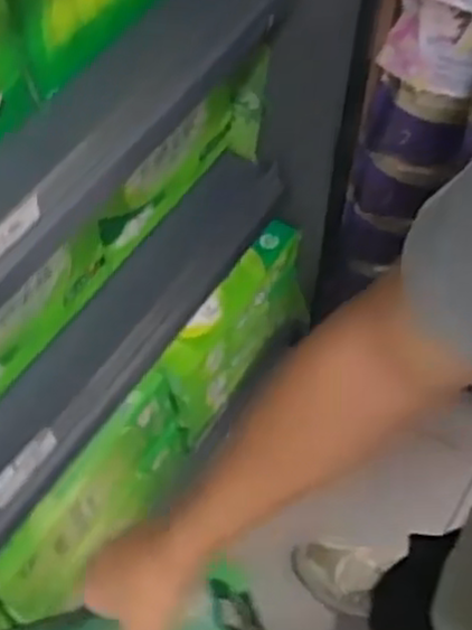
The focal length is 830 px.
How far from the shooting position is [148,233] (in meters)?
1.122

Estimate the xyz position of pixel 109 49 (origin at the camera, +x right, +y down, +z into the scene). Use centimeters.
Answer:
(-13.2, -27.5, 83.6)

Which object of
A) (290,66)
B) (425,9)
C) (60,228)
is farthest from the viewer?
(290,66)

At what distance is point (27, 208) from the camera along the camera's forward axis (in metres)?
0.711

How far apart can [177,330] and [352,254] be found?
288 millimetres

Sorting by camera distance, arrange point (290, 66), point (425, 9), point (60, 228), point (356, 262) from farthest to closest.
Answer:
point (356, 262) → point (290, 66) → point (425, 9) → point (60, 228)

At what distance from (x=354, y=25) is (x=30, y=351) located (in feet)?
1.871

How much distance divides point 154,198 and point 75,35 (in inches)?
12.81

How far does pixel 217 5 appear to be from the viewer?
881 millimetres

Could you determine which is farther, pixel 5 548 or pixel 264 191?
pixel 264 191

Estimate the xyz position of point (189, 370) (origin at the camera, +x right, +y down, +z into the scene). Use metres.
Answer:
(-0.067, 0.078, 1.196)

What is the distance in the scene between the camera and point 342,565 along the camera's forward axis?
137.6 centimetres

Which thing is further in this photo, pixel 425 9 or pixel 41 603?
pixel 41 603

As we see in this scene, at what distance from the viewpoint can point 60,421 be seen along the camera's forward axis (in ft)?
3.400

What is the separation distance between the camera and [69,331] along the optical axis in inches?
42.12

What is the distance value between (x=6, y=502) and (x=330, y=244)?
0.583 metres

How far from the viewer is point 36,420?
1040mm

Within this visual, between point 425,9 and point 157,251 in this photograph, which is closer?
point 425,9

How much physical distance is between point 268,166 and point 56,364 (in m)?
0.387

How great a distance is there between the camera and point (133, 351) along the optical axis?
113.5 cm

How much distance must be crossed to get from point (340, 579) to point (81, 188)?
85.5 centimetres

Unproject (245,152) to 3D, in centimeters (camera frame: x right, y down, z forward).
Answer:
(1.5, -24.7, 125.3)

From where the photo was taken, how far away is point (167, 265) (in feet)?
3.733
